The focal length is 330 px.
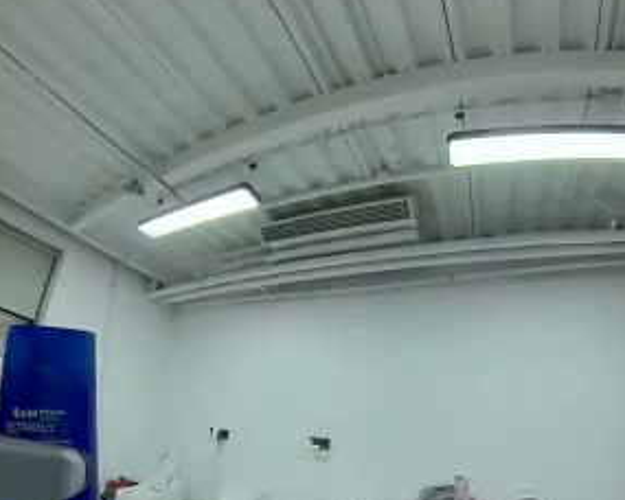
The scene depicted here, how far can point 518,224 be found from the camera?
2479 millimetres

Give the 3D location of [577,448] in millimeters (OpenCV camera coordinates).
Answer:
(1833, 1259, 1562)

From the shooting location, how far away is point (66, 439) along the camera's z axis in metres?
0.13

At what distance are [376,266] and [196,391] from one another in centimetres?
231.1

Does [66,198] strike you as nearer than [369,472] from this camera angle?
No

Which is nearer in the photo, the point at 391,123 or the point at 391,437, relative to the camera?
the point at 391,123

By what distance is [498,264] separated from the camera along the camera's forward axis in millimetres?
2506

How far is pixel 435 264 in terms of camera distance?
2469 millimetres

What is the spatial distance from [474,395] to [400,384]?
0.60m

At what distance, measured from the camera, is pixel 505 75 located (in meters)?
1.38

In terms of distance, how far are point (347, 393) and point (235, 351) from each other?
4.371ft

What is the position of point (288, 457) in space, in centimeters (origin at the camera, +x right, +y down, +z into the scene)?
(-25.1, 173.7, 247.0)

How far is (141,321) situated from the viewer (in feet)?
11.86

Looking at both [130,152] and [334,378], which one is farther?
[334,378]

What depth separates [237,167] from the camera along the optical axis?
8.064ft

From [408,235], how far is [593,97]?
4.805ft

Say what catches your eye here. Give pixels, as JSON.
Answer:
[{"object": "bottle", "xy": [51, 433]}]

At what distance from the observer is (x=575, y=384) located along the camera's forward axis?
1798 millimetres
